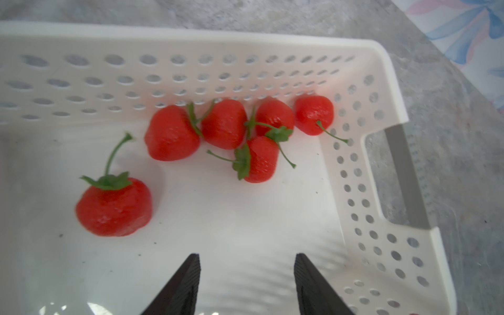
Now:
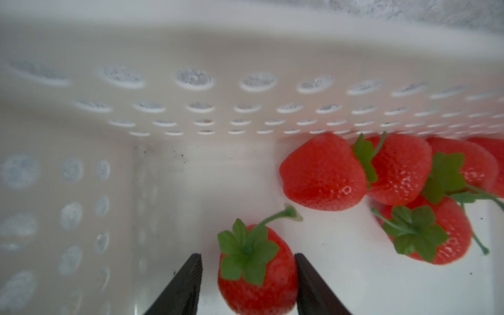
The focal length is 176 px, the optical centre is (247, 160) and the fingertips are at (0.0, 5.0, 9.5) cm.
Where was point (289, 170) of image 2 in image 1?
[148, 137]
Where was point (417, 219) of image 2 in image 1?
[240, 153]
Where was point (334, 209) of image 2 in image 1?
[181, 157]
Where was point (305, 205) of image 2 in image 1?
[162, 159]
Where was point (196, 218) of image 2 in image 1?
[74, 186]
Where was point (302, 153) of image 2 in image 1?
[152, 122]
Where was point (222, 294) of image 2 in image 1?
[79, 218]
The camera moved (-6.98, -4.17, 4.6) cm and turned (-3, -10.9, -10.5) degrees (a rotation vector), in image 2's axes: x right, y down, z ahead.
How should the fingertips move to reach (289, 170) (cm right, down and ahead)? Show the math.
In image 1: (148, 137)
Lens distortion: small
Without the rotation = (148, 137) rotated by (3, 10.9, 10.5) degrees = (193, 116)
Disparity in x = 193 - 289 = -96 px
Pixels from centre = 193 - 247 = -54 px
Depth = (focal length · move right - pixels from centre · move ahead) / disparity = (176 · (-6.98) - (-54) · 4.6) / (-96) = (-1228.48 - (-248.4)) / (-96) = -980.08 / (-96) = 10.2 cm
Right of the camera = (x - centre x) · depth / focal length = (289 - 247) · 10.2 / 176 = 2.4 cm
Down from the camera = (y - centre y) · depth / focal length = (170 - 160) · 10.2 / 176 = 0.6 cm
From the fingertips = (right, down, depth) - fingertips = (2.4, 0.6, 10.2) - (0.0, 5.0, 9.5) = (2.4, -4.4, 0.7) cm
If I closed now, would that point be between the fingertips? no
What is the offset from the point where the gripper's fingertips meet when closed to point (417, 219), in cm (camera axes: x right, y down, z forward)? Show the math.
In image 1: (240, 153)
Lens distortion: small
Without the rotation = (240, 153) rotated by (3, 10.9, 10.5) degrees = (276, 146)
Disparity in x = 276 - 417 = -141 px
Pixels from centre = 276 - 247 = 29 px
Depth = (focal length · move right - pixels from centre · move ahead) / disparity = (176 · (-6.98) - 29 · 4.6) / (-141) = (-1228.48 - 133.4) / (-141) = -1361.88 / (-141) = 9.7 cm
Right of the camera ≈ 9.4 cm
Down from the camera ≈ 3.0 cm
From the fingertips = (right, down, depth) - fingertips = (9.4, 3.0, 9.7) - (0.0, 5.0, 9.5) = (9.4, -2.0, 0.2) cm
If I closed now, would that point be between the fingertips? no
